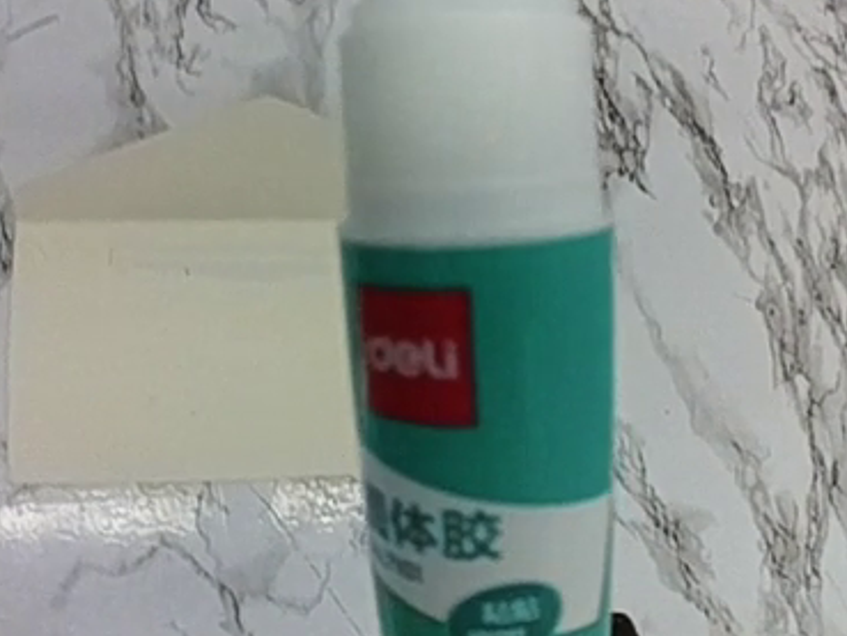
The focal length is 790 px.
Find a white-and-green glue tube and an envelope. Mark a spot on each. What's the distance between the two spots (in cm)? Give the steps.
White-and-green glue tube: at (478, 366), depth ≈ 4.9 cm
Envelope: at (180, 354), depth ≈ 30.7 cm
Difference across the image ≈ 12.2 cm
Depth difference = 30.7 - 4.9 = 25.8 cm
Total distance = sqrt(difference across the image^2 + depth difference^2) = sqrt(12.2^2 + 25.8^2) = 28.5 cm
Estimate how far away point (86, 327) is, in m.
0.30
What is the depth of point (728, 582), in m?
0.35
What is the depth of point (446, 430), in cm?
5.0
